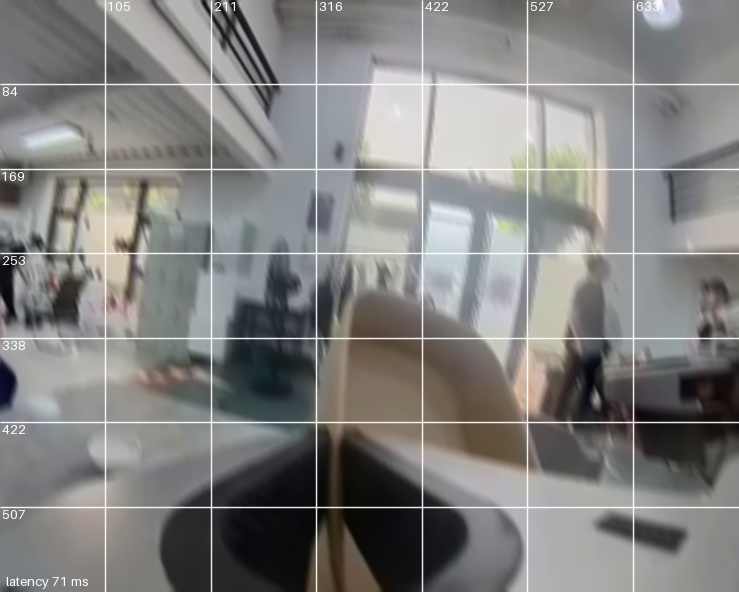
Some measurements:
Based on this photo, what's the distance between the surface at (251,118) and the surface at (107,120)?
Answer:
1.70 m
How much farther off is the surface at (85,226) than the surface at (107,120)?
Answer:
1.26 m
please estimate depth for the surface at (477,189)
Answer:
3.58 m
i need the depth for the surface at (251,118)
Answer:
2.42 m
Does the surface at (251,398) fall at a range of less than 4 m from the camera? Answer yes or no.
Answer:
yes
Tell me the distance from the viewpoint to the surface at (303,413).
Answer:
2.21 m
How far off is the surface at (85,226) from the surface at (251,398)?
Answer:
4.25 m
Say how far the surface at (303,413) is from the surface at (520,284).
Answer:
3.06 m
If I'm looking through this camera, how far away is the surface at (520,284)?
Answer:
3.65 m
